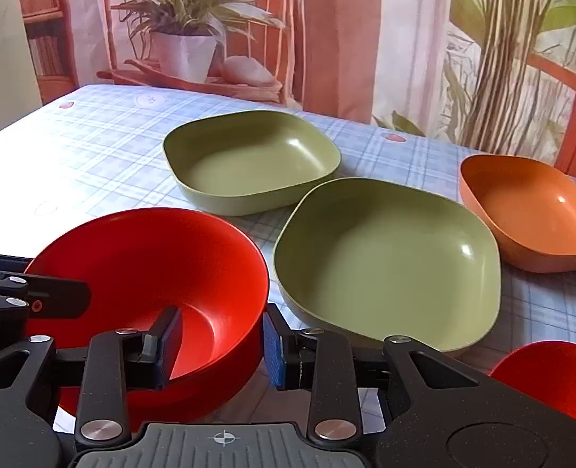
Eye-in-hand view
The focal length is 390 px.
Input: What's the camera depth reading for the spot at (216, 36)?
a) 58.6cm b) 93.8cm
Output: a
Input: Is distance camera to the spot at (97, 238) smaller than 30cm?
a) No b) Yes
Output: b
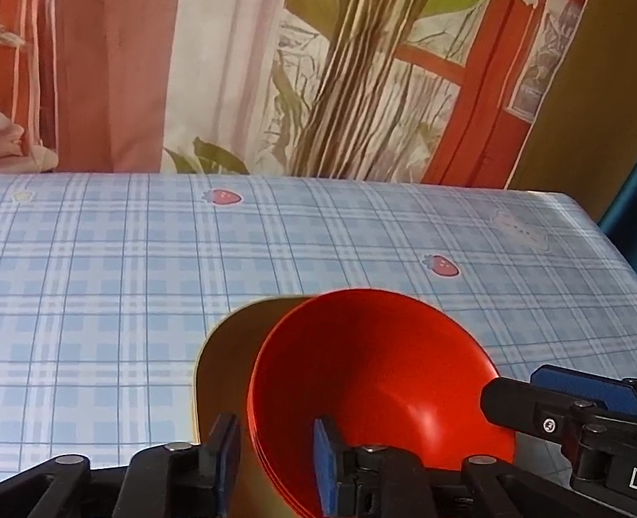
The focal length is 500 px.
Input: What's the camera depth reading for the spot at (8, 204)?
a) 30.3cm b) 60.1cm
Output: a
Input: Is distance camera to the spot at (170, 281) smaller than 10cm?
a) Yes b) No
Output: b
